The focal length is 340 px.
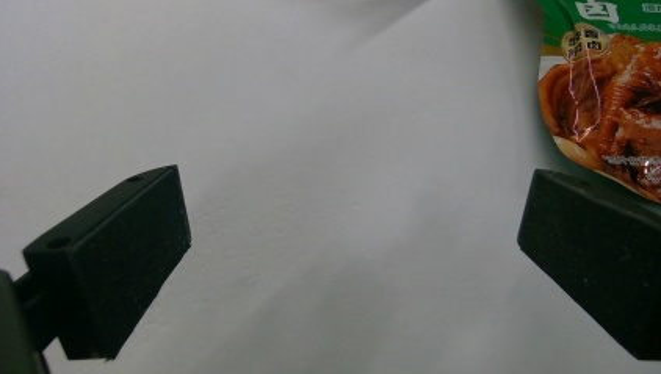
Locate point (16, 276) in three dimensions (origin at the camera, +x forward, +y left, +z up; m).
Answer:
(0.153, 0.142, -0.040)

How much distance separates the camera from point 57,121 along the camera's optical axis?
203mm

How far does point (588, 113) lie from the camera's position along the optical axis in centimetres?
15.9

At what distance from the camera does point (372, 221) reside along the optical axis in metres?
0.15

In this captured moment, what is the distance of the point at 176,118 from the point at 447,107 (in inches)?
6.06

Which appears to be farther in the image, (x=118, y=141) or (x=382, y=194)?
(x=118, y=141)

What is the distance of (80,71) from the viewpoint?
0.23 m

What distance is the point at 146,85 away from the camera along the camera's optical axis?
0.21 m

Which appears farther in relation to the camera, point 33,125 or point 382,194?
point 33,125

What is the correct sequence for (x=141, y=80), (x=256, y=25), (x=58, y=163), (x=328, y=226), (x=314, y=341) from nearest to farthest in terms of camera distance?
(x=314, y=341), (x=328, y=226), (x=58, y=163), (x=141, y=80), (x=256, y=25)

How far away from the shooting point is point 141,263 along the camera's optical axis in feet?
0.24

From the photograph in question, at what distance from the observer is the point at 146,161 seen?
0.18 metres

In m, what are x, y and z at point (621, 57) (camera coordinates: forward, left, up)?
(0.171, -0.147, 0.066)

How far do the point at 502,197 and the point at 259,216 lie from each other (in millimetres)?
113

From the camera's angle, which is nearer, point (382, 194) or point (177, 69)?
point (382, 194)

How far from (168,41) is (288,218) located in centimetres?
16.8

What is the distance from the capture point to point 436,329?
0.426ft

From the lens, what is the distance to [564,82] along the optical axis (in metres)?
0.17

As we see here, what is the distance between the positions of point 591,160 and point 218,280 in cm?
17.2

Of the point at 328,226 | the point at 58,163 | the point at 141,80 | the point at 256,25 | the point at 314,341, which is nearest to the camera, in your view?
the point at 314,341

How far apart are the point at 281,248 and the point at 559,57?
0.565ft

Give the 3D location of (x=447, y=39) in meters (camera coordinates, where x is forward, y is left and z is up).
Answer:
(0.215, -0.074, 0.094)

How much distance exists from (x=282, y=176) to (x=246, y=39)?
116 millimetres
